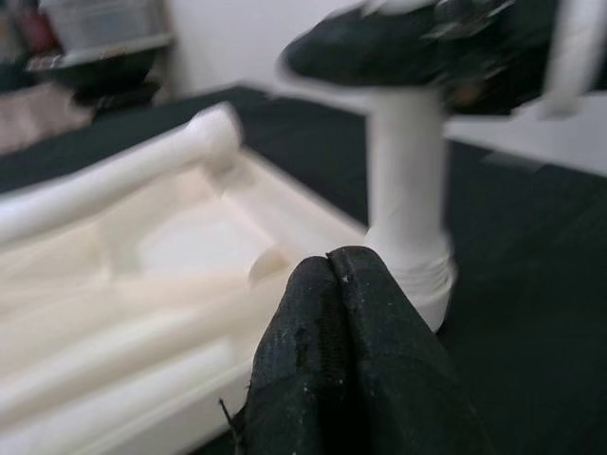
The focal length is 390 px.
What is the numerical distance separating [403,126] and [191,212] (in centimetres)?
26.3

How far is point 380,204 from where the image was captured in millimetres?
205

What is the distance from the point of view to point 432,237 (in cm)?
20.5

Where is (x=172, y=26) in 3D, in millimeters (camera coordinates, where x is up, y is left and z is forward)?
(521, 356, 1001)

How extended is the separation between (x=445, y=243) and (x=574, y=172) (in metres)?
0.264

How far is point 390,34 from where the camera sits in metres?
0.127

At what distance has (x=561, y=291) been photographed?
25.5cm

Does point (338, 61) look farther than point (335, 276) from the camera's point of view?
Yes

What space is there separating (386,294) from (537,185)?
37.2 cm

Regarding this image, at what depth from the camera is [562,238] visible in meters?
0.303

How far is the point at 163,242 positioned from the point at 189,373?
0.586 ft

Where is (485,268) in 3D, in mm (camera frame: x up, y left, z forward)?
(-33, -132, 283)

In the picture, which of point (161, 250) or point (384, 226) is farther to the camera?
point (161, 250)

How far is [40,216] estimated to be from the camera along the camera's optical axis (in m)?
0.346

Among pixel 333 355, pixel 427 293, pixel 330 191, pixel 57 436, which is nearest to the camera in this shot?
pixel 333 355

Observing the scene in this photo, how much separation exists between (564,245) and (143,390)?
309 mm

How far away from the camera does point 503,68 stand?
12.4cm

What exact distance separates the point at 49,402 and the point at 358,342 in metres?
0.204

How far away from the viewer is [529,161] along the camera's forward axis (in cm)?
41.2

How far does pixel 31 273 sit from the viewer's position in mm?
305

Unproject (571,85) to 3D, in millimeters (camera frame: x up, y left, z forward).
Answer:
(47, -90, 130)

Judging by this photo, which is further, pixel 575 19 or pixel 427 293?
pixel 427 293

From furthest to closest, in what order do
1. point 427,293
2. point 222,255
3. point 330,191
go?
point 330,191
point 222,255
point 427,293
